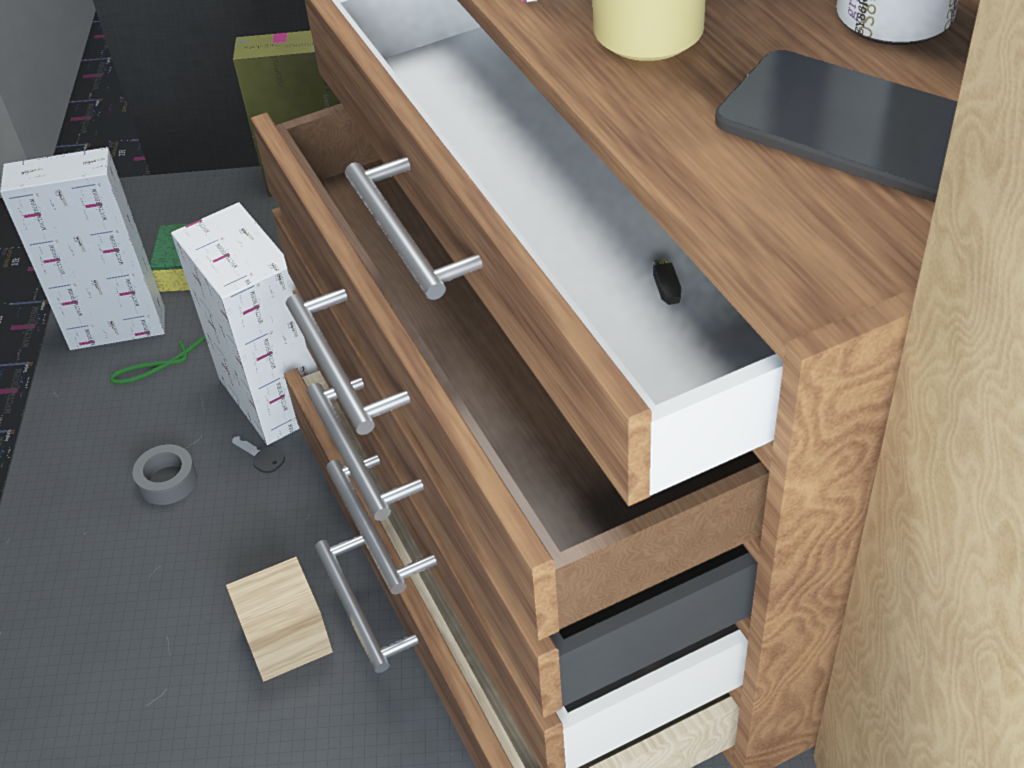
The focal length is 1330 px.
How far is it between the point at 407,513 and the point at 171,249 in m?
0.47

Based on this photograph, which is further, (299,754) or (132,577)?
(132,577)

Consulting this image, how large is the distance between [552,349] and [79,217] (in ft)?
1.99

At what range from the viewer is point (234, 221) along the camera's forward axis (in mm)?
1058

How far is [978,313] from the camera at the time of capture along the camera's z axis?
51.3 cm

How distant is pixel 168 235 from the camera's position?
126.7cm

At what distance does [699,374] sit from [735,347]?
2.8cm

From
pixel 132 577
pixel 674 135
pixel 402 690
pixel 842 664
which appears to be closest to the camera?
pixel 674 135

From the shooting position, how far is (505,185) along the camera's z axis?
0.81m

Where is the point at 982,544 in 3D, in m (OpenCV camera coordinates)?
(0.188, 0.064, 0.534)

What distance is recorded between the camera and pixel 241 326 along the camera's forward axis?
1.03m

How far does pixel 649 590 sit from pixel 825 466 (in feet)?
0.57

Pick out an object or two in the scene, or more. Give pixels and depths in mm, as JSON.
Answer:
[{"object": "box", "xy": [246, 314], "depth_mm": 1023}]

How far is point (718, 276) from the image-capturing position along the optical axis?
63.9 centimetres

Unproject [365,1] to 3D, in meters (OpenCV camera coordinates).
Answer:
(-0.096, -0.250, 0.873)

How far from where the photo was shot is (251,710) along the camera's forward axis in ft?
3.14

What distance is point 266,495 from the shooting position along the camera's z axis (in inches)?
42.90

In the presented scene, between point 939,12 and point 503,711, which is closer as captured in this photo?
point 939,12
